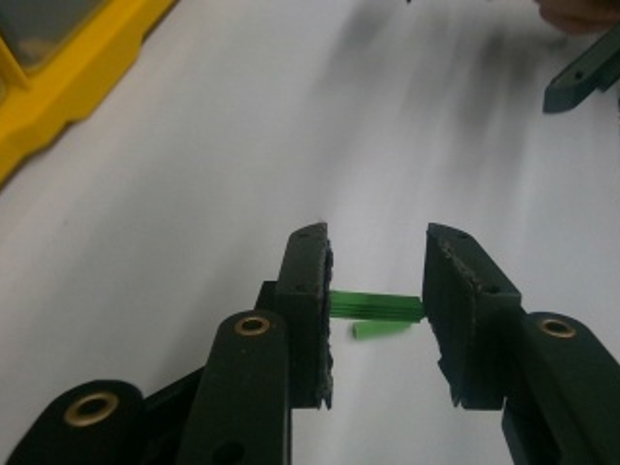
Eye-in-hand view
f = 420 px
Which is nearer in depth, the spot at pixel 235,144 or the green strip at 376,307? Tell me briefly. The closer one is the green strip at 376,307.
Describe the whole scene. Two black gripper jaws with brass-coloured rings on their arms reach over a plain pale surface, with a ridged green piece between them and another green piece just below it. Part of a yellow-framed object shows at the top left. At the top right there is a dark pointed part and what looks like a bit of a hand.
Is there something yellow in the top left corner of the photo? Yes, a yellow edge.
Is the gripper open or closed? The gripper's jaws are apart, with a green object spanning the gap between them.
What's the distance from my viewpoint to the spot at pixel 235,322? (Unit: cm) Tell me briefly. The camera is 7.2 centimetres from the spot at pixel 235,322.
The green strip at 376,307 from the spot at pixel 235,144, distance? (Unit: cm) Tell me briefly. Just about 14.9 centimetres.
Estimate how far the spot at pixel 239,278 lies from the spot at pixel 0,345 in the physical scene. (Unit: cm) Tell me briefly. Close to 8.9 centimetres.
